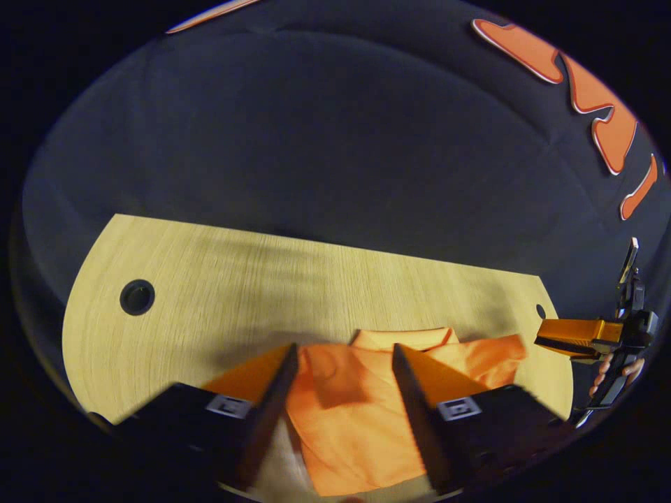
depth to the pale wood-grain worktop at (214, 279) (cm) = 25.7
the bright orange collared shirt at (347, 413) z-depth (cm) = 18.2
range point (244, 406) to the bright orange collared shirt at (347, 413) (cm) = 18.1
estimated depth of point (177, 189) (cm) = 22.0
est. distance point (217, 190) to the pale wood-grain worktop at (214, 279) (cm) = 12.7
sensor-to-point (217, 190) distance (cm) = 23.1
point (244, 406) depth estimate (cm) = 6.4
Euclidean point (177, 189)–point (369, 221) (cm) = 25.6
